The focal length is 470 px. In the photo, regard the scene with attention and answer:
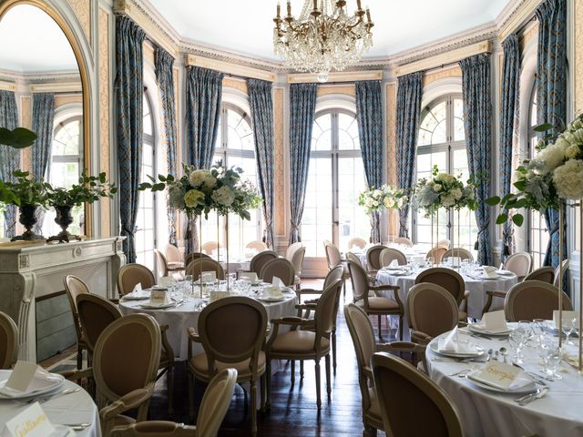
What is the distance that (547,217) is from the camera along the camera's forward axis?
5.80 metres

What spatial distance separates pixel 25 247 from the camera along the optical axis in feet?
14.1

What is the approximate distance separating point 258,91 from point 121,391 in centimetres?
806

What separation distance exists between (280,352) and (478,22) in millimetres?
6993

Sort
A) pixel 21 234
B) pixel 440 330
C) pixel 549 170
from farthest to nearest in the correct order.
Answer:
1. pixel 21 234
2. pixel 440 330
3. pixel 549 170

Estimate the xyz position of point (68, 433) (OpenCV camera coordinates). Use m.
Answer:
(-0.77, 0.75, 1.62)

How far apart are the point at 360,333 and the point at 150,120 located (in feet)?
21.0

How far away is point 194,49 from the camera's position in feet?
28.5

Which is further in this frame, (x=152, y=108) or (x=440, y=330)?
(x=152, y=108)

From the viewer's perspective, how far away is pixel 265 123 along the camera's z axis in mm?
9758

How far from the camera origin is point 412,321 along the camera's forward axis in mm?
3512

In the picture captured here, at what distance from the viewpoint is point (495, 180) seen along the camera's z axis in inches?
320

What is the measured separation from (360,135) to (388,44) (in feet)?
6.14

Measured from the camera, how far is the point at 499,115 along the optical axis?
7801mm

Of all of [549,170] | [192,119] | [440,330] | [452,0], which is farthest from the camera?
[192,119]

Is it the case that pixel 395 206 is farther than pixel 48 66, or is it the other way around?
pixel 395 206

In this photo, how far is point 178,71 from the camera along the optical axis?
858 cm

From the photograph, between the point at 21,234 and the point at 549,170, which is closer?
the point at 549,170

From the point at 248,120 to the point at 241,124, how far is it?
159 millimetres

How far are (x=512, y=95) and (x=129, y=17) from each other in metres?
5.79

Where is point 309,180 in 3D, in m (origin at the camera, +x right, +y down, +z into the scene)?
(0.40, -0.85, 10.50)

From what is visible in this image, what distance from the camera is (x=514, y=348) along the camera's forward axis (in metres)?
2.44

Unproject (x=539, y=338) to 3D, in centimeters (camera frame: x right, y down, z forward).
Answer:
(122, 59, 229)
